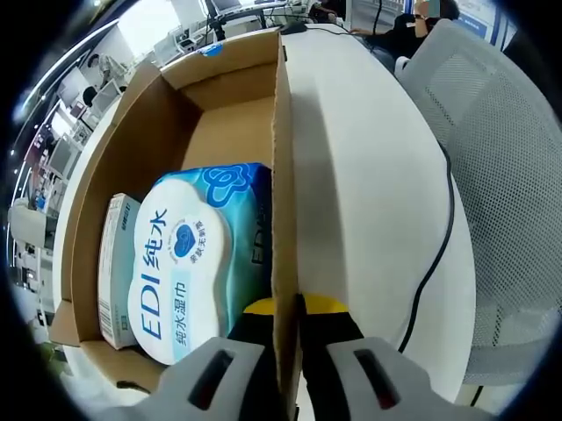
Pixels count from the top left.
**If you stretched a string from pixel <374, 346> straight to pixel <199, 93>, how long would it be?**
279 mm

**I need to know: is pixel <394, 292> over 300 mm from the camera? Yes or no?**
no

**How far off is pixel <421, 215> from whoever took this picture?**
128 mm

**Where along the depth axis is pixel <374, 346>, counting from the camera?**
50 mm

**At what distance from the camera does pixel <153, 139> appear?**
143 mm

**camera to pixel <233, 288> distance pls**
76 mm

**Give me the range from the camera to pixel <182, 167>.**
176 mm

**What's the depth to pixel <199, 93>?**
177 mm

